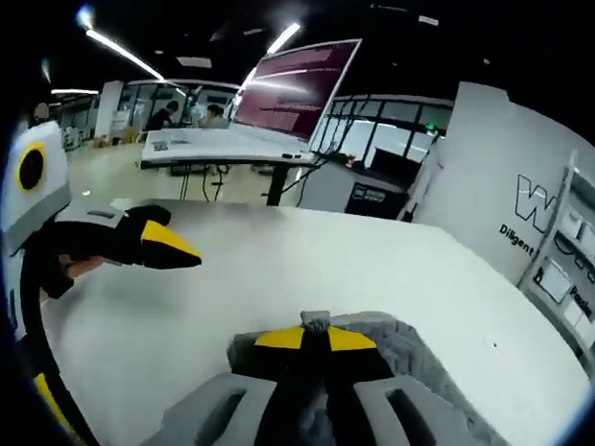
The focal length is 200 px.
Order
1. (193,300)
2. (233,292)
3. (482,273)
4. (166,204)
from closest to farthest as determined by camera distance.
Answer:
(193,300)
(233,292)
(166,204)
(482,273)

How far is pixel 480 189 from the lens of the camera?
1619 mm

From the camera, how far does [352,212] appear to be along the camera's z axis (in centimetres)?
215.2

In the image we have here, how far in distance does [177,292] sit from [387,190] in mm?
2378

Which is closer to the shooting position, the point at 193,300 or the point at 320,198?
the point at 193,300

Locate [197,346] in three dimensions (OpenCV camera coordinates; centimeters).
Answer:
(-8.5, 10.0, 12.9)

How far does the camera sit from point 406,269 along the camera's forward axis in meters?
0.341

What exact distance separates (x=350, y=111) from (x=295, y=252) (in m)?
5.248

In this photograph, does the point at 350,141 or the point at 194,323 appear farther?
the point at 350,141

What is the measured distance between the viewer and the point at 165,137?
27.1 cm

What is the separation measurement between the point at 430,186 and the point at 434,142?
1.923ft

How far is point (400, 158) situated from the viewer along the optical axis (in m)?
3.118

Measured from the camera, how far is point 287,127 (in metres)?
0.342

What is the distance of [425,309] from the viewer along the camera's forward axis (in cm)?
24.0

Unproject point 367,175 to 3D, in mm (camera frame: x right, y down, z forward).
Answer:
(763, -540, 2114)

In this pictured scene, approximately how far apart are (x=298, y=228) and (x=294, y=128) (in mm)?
187

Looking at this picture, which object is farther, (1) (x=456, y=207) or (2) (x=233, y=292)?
(1) (x=456, y=207)

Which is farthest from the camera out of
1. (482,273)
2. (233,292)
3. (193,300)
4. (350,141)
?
(350,141)

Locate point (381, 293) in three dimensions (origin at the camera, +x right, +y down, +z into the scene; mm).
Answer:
(119, 100, 258)

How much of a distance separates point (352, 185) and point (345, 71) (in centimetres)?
181.0

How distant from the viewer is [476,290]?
12.96 inches

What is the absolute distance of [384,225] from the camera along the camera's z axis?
0.556 m

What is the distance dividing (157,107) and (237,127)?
4755 mm
